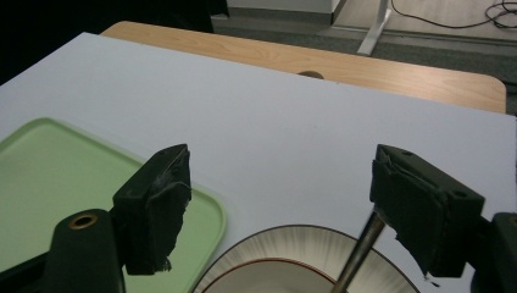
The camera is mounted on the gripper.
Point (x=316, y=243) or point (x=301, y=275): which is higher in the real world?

Point (x=301, y=275).

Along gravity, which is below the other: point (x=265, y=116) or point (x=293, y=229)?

Point (x=265, y=116).

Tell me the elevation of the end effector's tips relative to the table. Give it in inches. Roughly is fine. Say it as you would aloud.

Six inches.

